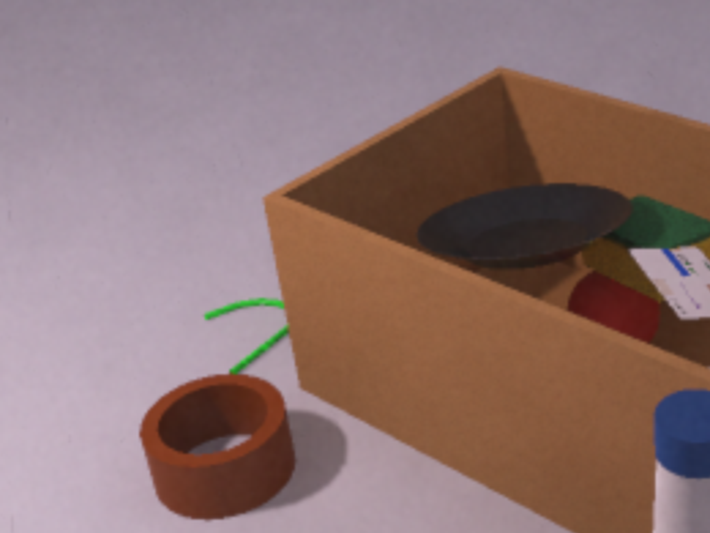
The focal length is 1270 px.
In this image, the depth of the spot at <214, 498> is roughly 0.869 m.
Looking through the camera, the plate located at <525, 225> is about 0.943 m away.
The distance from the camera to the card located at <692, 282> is 0.823 m.
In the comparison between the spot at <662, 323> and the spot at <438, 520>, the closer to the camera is the spot at <438, 520>.
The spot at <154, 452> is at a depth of 0.874 m.
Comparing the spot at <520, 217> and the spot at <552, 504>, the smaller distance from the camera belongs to the spot at <552, 504>.
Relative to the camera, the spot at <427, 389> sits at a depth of 0.864 m.
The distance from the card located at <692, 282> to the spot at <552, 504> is 0.173 m.
